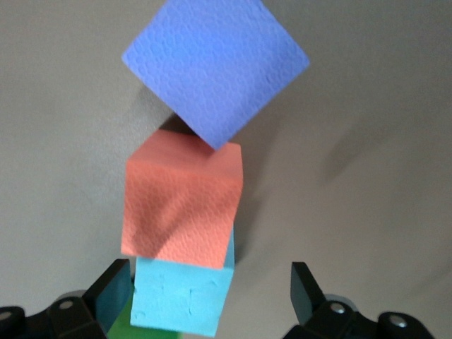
[request] If the camera were focused on the light blue block @ (183, 300), would switching to the purple block @ (215, 64) mean focusing nearer? Answer in JSON.
[reply] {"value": "yes"}
[request] Relative to the light blue block @ (183, 300), does the purple block @ (215, 64) belong to the foreground or the background of the shot? Answer in JSON.
[reply] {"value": "the foreground"}
